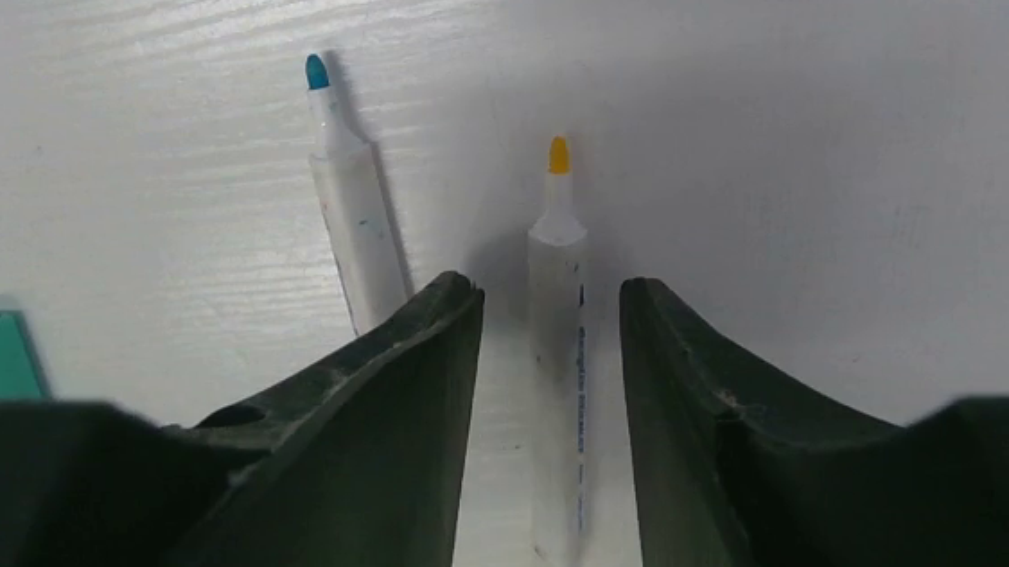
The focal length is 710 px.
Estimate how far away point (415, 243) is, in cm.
15.4
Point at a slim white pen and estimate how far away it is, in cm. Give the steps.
Location: (343, 169)
Edges: (320, 198), (379, 183)
Apparent size = √((379 − 320)² + (198 − 183)²) = 61 px
True size ≈ 1.3 cm
Distance = focal length × true size / apparent size = 710 × 1.3 / 61 = 15.1 cm
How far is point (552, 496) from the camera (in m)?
0.172
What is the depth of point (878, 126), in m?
0.149
